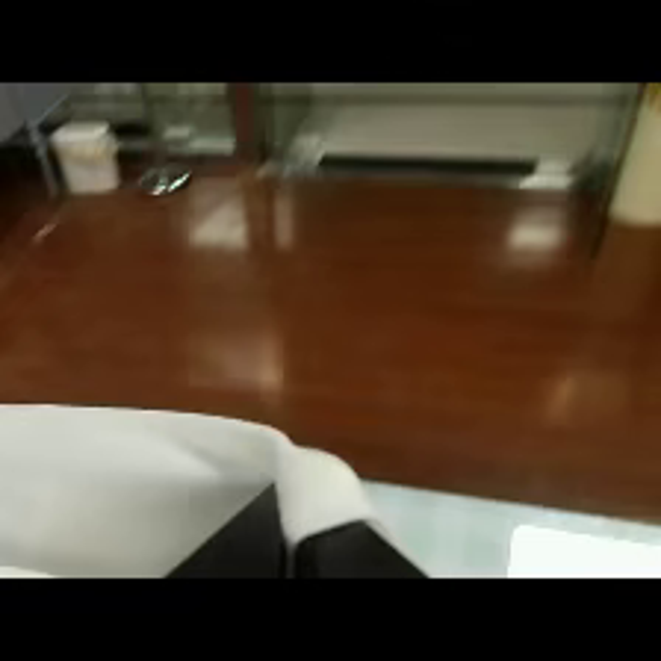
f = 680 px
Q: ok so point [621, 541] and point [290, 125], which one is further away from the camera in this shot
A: Point [290, 125].
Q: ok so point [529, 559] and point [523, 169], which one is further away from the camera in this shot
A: Point [523, 169].
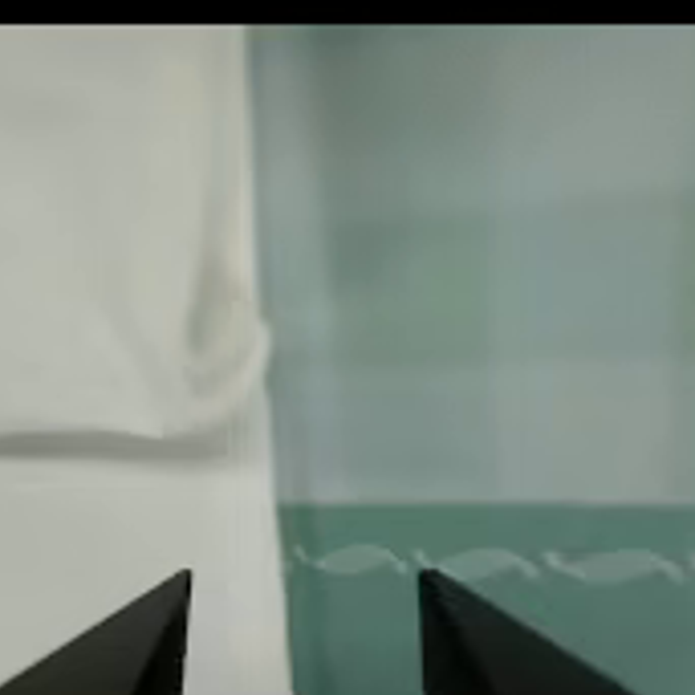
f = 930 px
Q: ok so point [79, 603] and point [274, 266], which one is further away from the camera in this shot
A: Point [79, 603].
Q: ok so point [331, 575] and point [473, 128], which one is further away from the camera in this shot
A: Point [331, 575].
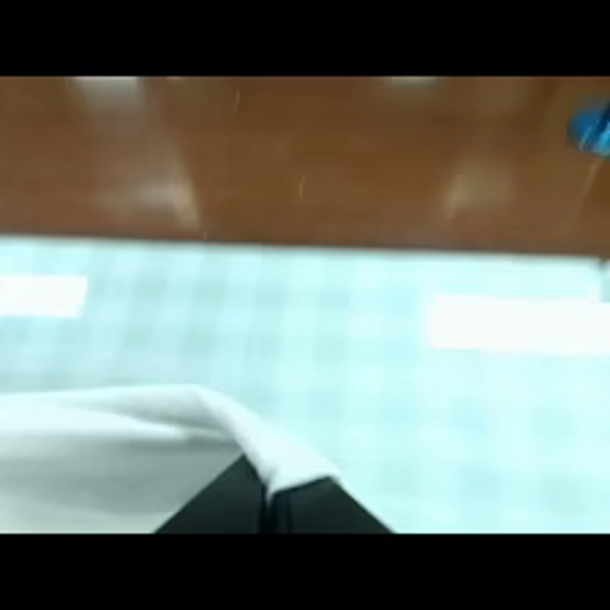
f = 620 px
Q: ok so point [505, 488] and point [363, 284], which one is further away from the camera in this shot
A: Point [363, 284].
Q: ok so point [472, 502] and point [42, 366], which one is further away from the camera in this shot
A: Point [42, 366].
